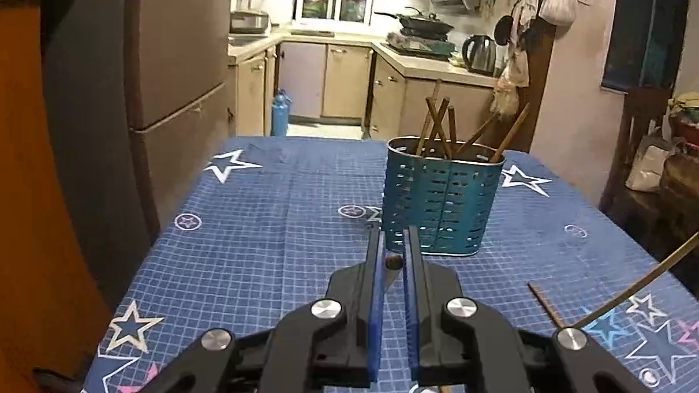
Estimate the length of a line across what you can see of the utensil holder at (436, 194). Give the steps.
Real size ≈ 14.0 cm
Opposite edges: (384, 192), (492, 201)
Apparent size = sqrt((492 - 384)^2 + (201 - 192)^2) = 108 px
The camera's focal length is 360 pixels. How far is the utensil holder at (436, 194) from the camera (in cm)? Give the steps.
Distance = focal length * real size / apparent size = 360 * 14.0 / 108 = 46.7 cm
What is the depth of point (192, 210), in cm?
47.6
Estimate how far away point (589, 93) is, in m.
1.54
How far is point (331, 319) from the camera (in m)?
0.07
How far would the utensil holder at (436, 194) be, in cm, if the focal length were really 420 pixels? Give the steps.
Distance = focal length * real size / apparent size = 420 * 14.0 / 108 = 54.4 cm
